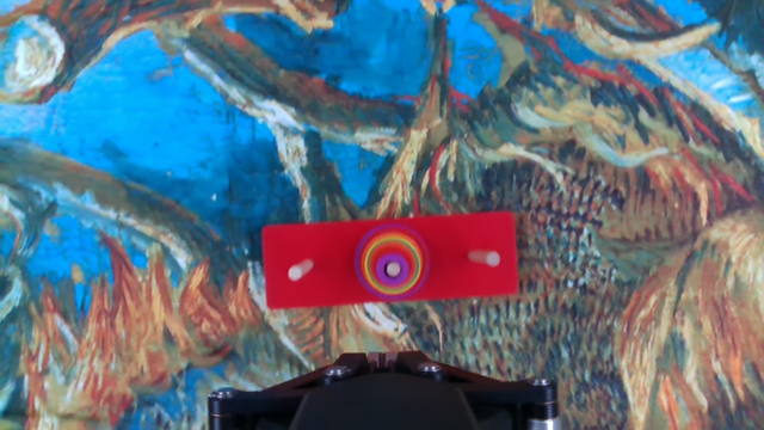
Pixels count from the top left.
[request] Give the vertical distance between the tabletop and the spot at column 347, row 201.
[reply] about 0mm
